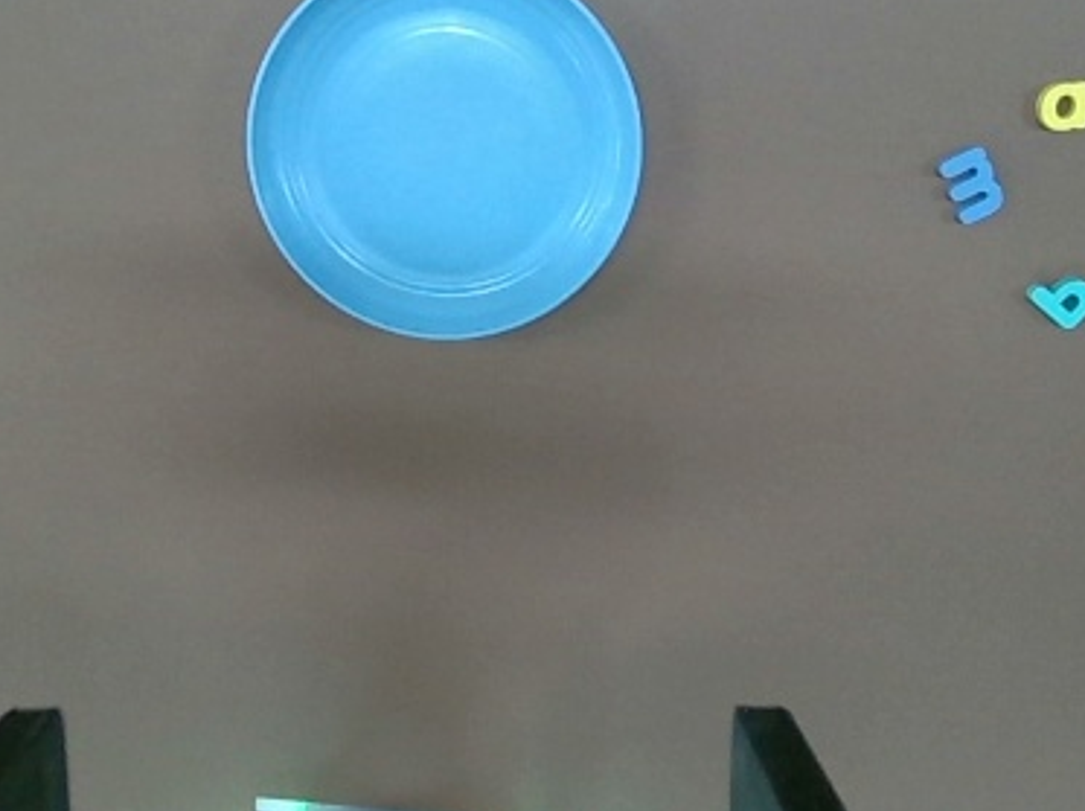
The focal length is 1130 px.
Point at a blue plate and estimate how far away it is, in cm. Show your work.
Location: (443, 126)
Edge pixels: (304, 3), (584, 283)
Span in the image = √((584 - 304)² + (283 - 3)²) = 396 px
Real span ≈ 19.8 cm
Depth = focal length · real span / span in the image = 1130 · 19.8 / 396 = 56.5 cm
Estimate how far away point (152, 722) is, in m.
0.693
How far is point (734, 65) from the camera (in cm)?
57.3
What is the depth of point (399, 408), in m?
0.631
